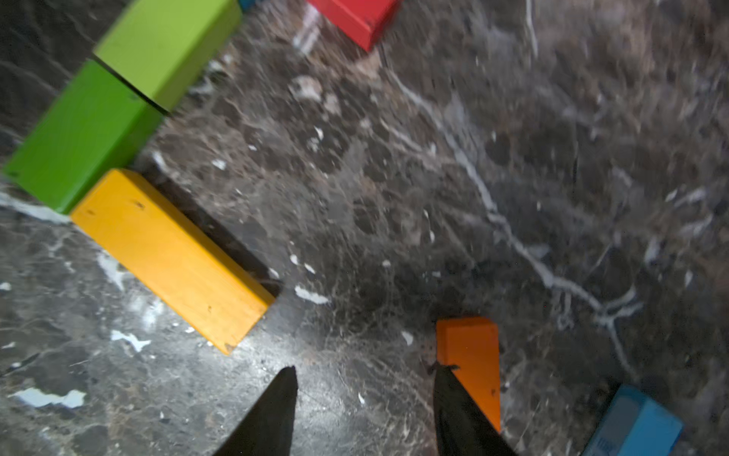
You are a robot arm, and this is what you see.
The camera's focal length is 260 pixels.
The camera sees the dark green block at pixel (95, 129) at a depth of 0.11 m.
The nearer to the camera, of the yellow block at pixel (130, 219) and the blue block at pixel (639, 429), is the yellow block.
